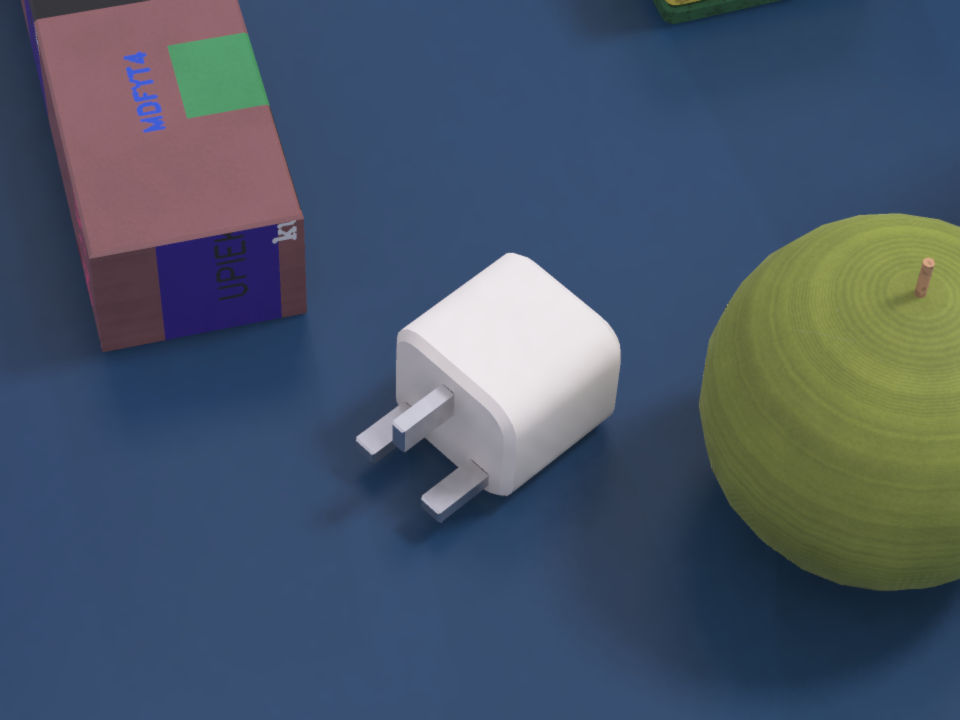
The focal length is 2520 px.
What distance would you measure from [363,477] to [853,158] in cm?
16.0

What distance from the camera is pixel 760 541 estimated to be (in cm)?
57.6

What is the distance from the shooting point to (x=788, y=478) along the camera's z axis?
52.5 centimetres

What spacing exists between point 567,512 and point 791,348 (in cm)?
8.0

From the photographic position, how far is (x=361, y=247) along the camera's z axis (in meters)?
0.624

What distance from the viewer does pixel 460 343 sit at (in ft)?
1.848

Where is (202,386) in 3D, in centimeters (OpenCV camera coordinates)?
(-6.6, 0.6, 59.7)

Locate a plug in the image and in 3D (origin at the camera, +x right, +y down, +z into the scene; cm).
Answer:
(498,381), at (0.4, 0.5, 55.7)

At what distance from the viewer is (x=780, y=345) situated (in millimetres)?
526

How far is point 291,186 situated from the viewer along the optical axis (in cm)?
58.7

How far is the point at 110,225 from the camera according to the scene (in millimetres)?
578

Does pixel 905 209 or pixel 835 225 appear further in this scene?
pixel 905 209

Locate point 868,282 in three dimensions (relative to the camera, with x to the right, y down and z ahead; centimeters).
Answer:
(8.1, -1.6, 52.6)

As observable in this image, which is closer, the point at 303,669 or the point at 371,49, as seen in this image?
the point at 303,669

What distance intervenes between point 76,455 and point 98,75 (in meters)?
0.093

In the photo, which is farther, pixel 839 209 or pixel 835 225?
pixel 839 209

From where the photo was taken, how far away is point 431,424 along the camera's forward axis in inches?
22.18

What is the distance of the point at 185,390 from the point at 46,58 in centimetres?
8.8
